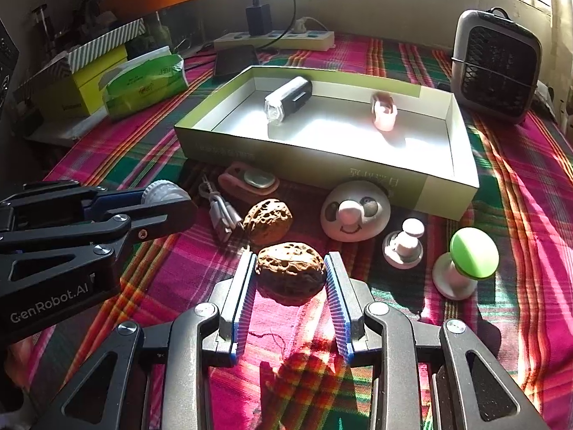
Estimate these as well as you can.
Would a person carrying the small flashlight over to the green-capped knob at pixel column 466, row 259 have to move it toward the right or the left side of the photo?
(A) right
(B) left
A
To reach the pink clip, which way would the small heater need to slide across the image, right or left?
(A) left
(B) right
A
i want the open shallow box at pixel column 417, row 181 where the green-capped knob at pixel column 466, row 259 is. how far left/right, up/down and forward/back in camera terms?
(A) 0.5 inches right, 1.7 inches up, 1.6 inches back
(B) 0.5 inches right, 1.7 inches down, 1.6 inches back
B
